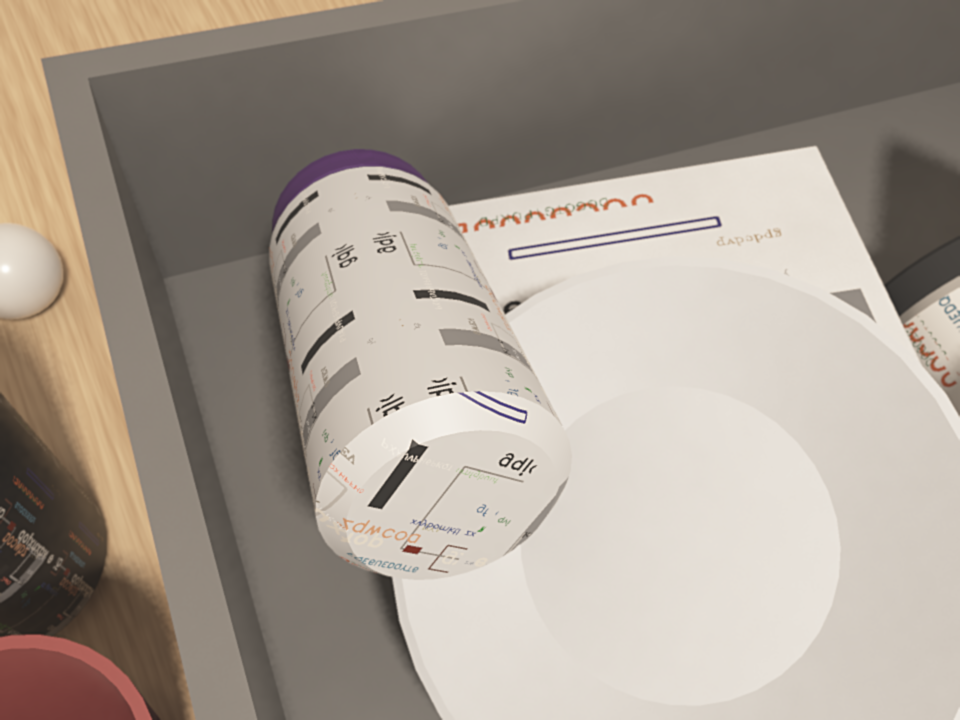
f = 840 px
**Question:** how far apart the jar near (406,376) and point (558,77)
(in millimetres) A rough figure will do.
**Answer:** 222

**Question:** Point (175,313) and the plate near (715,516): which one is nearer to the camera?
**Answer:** plate near (715,516)

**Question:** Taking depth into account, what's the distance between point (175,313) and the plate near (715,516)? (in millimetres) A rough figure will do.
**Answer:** 243

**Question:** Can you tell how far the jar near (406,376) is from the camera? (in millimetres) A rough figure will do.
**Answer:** 187

